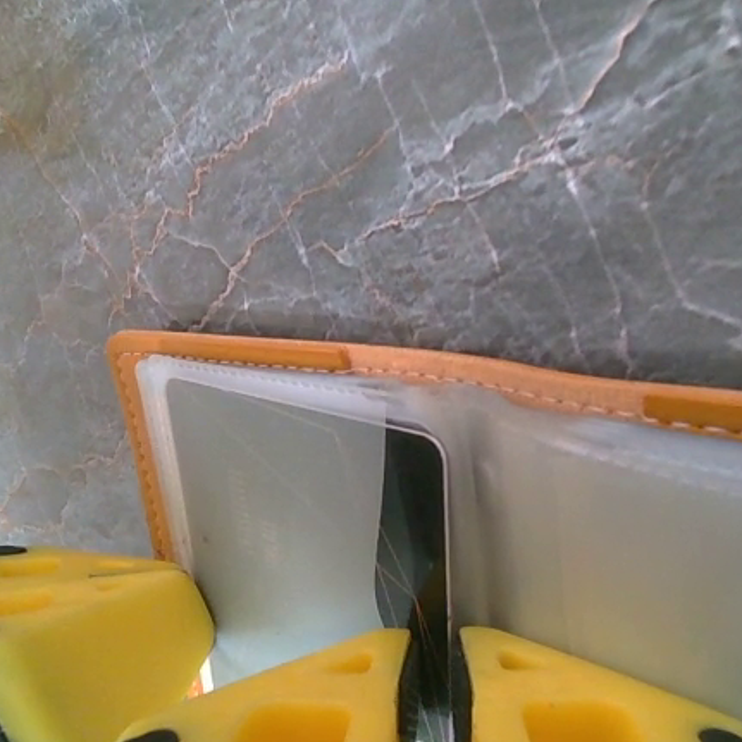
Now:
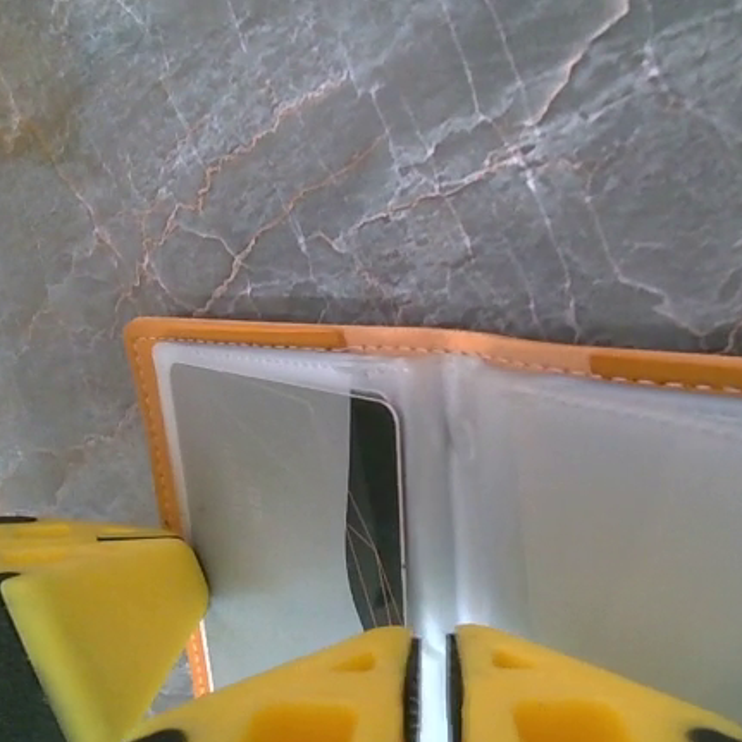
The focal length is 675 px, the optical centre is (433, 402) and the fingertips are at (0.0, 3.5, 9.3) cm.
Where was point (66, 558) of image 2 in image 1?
[48, 605]
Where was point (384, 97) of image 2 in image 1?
[392, 82]
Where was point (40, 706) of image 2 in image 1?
out of view
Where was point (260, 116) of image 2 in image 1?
[251, 107]
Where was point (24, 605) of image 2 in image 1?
out of view
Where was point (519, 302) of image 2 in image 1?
[557, 329]
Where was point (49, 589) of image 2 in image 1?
[23, 649]
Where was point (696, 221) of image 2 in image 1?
out of view
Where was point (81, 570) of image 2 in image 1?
[63, 621]
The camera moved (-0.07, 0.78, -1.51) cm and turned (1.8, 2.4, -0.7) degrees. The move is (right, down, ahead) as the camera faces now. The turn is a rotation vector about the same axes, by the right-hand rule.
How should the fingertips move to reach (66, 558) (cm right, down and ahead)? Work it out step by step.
In image 1: (48, 605)
Lens distortion: small
With the camera's turn undone = (48, 605) rotated by (-1.8, -2.4, 0.7) degrees = (3, 629)
Disparity in y = 629 − 558 = 71 px
Pixels from centre = 629 − 402 = 227 px
Depth = (focal length × move down − pixels from centre × move ahead) / disparity = (675 × 0.78 − 227 × (-1.51)) / 71 = (526.5 − (-342.77)) / 71 = 869.27 / 71 = 12.2 cm
Right of the camera = (x − centre x) × depth / focal length = (66 − 433) × 12.2 / 675 = -6.6 cm
Down from the camera = (y − centre y) × depth / focal length = (558 − 402) × 12.2 / 675 = 2.8 cm
Offset = (right, down, depth) − fingertips = (-6.6, 2.8, 12.2) − (0.0, 3.5, 9.3) = (-6.6, -0.7, 2.9) cm
Between the fingers? no
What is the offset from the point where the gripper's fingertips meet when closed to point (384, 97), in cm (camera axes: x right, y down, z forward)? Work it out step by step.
In image 1: (392, 82)
Lens distortion: small
With the camera's turn undone = (392, 82) rotated by (-1.8, -2.4, 0.7) degrees = (368, 106)
Disparity in x = 368 − 384 = -16 px
Pixels from centre = 368 − 433 = -65 px
Depth = (focal length × move right − pixels from centre × move ahead) / disparity = (675 × (-0.07) − (-65) × (-1.51)) / (-16) = (-47.25 − 98.15) / (-16) = -145.4 / (-16) = 9.1 cm
Right of the camera = (x − centre x) × depth / focal length = (384 − 433) × 9.1 / 675 = -0.7 cm
Down from the camera = (y − centre y) × depth / focal length = (97 − 402) × 9.1 / 675 = -4.1 cm
Offset = (right, down, depth) − fingertips = (-0.7, -4.1, 9.1) − (0.0, 3.5, 9.3) = (-0.7, -7.6, -0.2) cm
Between the fingers? no
